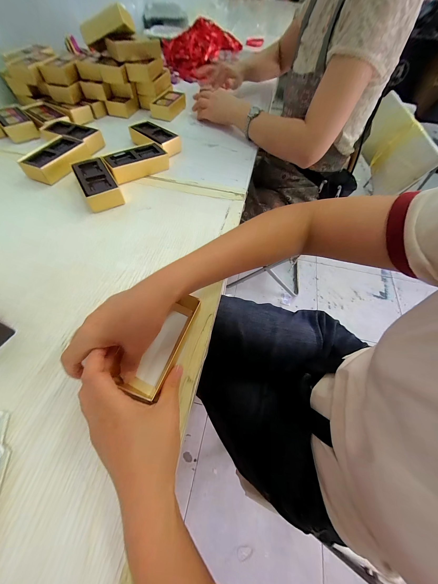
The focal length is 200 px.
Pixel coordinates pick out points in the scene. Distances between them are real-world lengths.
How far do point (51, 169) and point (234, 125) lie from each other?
0.422m

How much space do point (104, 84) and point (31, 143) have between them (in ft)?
0.771

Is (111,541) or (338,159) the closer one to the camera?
(111,541)

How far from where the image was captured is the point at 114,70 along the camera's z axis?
48.6 cm

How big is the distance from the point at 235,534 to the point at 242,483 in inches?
18.90

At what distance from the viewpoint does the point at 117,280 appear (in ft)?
0.957

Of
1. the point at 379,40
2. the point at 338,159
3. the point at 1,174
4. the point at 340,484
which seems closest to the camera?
the point at 340,484

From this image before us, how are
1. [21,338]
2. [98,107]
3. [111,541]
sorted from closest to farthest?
[111,541] → [21,338] → [98,107]

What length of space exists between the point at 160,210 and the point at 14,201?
25.7cm

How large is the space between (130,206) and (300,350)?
1.344 ft

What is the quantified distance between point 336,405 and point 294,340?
0.121m

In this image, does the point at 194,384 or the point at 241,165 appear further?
the point at 241,165

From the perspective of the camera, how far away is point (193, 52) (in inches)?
29.43

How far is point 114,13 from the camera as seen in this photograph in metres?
0.454

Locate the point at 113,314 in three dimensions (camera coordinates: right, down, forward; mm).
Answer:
(-93, 20, 182)

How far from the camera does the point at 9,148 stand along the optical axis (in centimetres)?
44.6

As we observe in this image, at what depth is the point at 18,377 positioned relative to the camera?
224 mm

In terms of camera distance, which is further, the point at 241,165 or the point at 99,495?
the point at 241,165

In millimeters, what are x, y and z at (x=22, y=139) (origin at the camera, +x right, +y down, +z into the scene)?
(-445, -345, 464)

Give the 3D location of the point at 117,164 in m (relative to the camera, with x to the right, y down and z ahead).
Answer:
(-0.199, -0.250, 0.402)

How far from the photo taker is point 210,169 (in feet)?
1.560

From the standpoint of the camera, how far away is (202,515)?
672mm

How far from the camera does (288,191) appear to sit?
692mm
